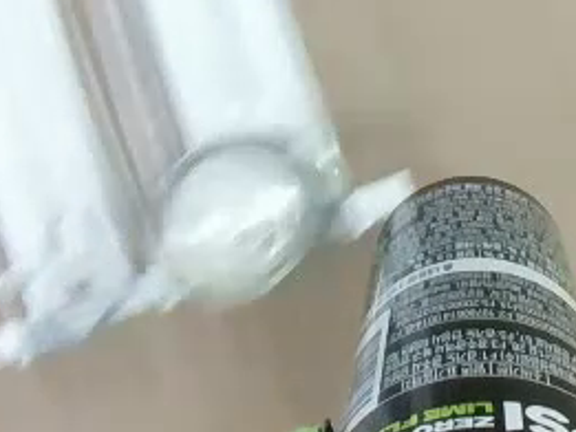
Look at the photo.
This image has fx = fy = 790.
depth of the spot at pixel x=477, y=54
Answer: 41.0 cm
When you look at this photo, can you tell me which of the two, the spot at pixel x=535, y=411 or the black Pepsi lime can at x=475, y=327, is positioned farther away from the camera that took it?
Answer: the black Pepsi lime can at x=475, y=327
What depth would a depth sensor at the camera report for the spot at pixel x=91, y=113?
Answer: 42.6 cm
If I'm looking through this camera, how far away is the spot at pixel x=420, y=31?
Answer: 41.2 cm
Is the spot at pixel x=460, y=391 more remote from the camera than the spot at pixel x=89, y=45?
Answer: no
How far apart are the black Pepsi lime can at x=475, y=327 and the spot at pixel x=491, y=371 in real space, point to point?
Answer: 1.3 cm
